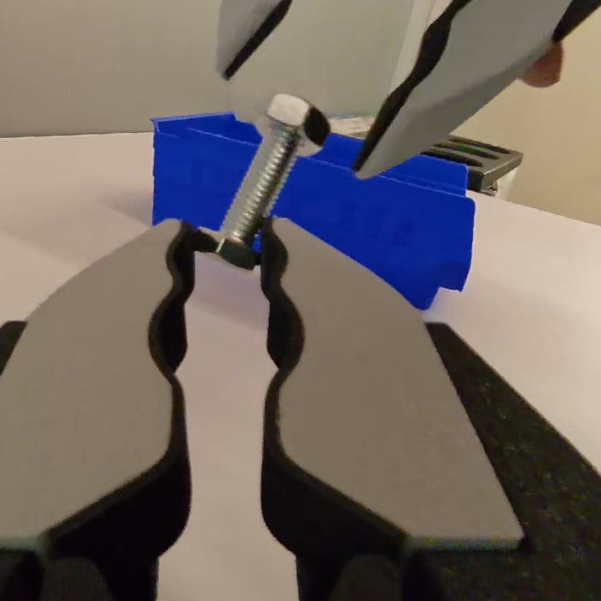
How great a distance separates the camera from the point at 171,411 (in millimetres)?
78

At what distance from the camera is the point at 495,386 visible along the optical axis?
0.296 feet

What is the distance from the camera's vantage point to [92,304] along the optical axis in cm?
9.6

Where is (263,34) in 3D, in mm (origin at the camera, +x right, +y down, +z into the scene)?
(-10, -65, 134)

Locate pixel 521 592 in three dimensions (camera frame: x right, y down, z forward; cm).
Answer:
(2.2, 3.0, 6.4)

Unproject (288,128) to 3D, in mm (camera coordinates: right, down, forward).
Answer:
(-4, -40, 130)

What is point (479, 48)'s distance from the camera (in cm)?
14.0

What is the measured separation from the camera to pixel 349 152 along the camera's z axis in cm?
63.7

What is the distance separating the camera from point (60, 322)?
0.091 m

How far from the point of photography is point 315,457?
0.075 metres

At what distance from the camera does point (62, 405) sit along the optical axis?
7.7 centimetres

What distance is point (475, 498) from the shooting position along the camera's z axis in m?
0.073
